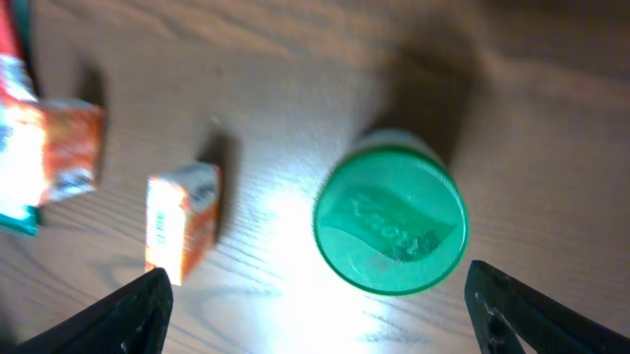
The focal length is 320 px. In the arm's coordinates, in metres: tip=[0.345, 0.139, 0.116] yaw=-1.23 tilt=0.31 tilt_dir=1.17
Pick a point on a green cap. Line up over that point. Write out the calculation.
Green cap: pixel (390, 222)
Going straight down, the gripper lands at: (337, 230)
Offset right in the image ≈ 0.022 m
Offset up in the image ≈ 0.006 m
Image right, in the arm's axes = (cos(yaw), sin(yaw)) = (cos(-1.23), sin(-1.23)) = (0.334, -0.942)
Image up, in the arm's axes = (-sin(yaw), cos(yaw)) = (0.942, 0.334)
Move = offset right * image right + offset up * image up = 0.022 * (0.334, -0.942) + 0.006 * (0.942, 0.334) = (0.013, -0.019) m
Target = tip + move = (0.345, 0.139) + (0.013, -0.019) = (0.358, 0.120) m
Length of the move = sqrt(0.013^2 + (-0.019)^2) = 0.023 m
Lined up before the move (within 0.02 m)? 0.023 >= 0.02, so no
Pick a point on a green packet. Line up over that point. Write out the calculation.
Green packet: pixel (21, 224)
Going straight down, the gripper lands at: (337, 230)
Offset right in the image ≈ -0.314 m
Offset up in the image ≈ -0.057 m
Image right, in the arm's axes = (cos(yaw), sin(yaw)) = (cos(-1.23), sin(-1.23)) = (0.334, -0.942)
Image up, in the arm's axes = (-sin(yaw), cos(yaw)) = (0.942, 0.334)
Move = offset right * image right + offset up * image up = -0.314 * (0.334, -0.942) + (-0.057) * (0.942, 0.334) = (-0.159, 0.277) m
Target = tip + move = (0.345, 0.139) + (-0.159, 0.277) = (0.186, 0.416) m
Length of the move = sqrt((-0.159)^2 + 0.277^2) = 0.319 m
Lined up before the move (within 0.02 m)? 0.319 >= 0.02, so no
